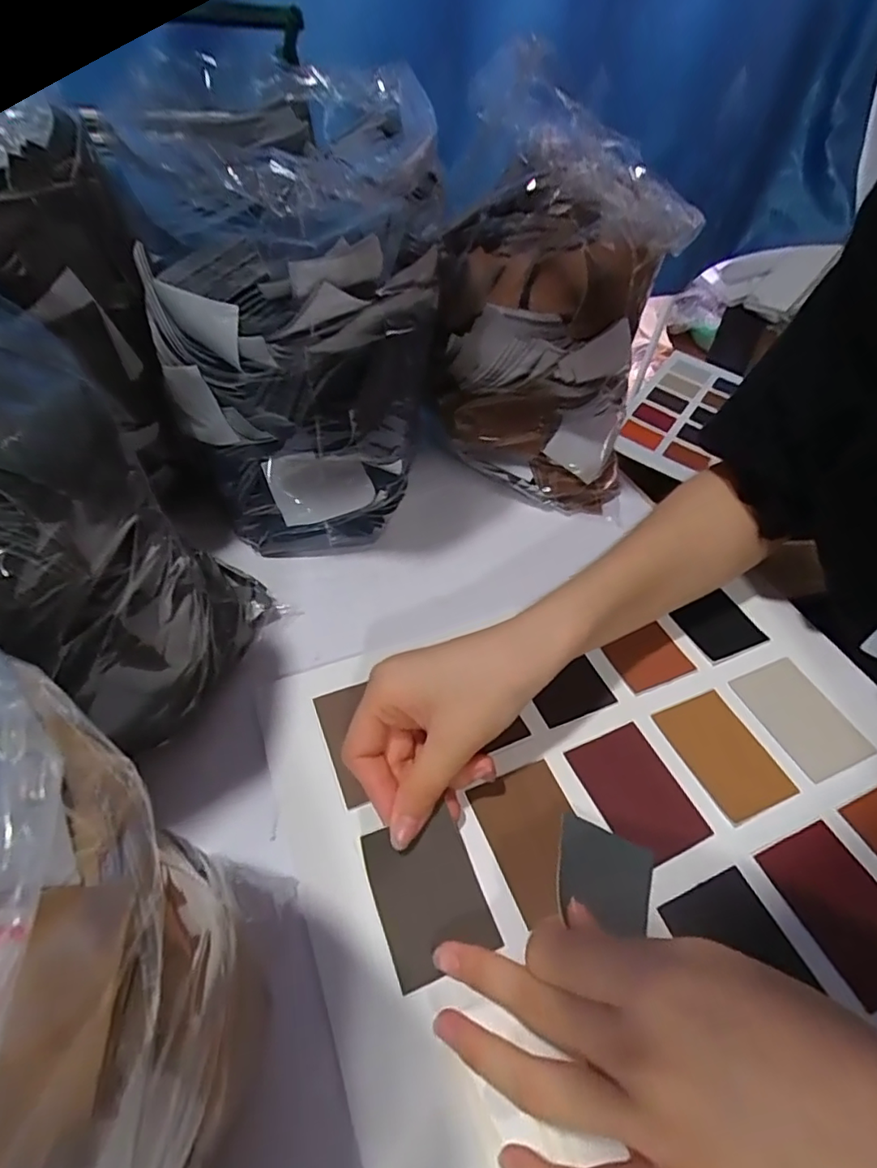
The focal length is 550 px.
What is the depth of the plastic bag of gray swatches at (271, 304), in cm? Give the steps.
Edges: (271, 58), (271, 556)
Actual span ~ 31.7 cm
Span in pixels = 556 - 58 = 498 px
Depth = focal length * actual span / span in pixels = 550 * 31.7 / 498 = 35.0 cm
